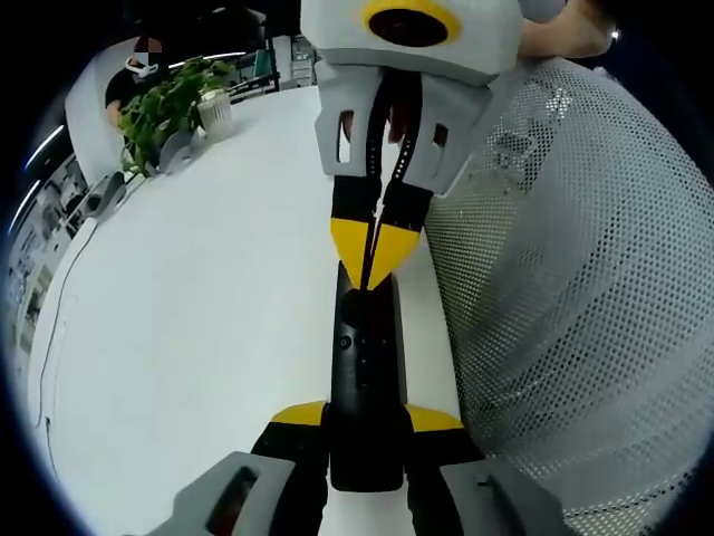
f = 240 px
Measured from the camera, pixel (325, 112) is 3.5 inches away.
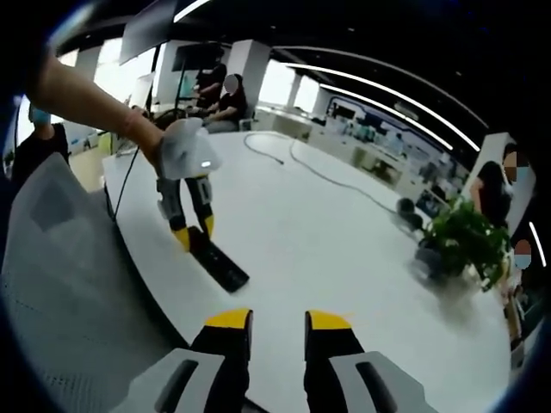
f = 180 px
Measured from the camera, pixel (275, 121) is 110.6 inches away.
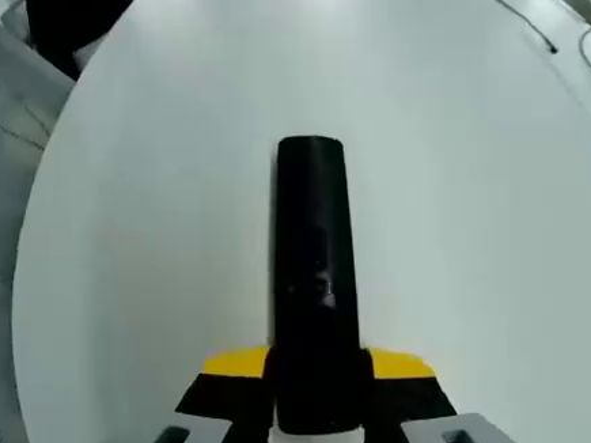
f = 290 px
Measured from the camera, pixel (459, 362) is 4.6 inches away.
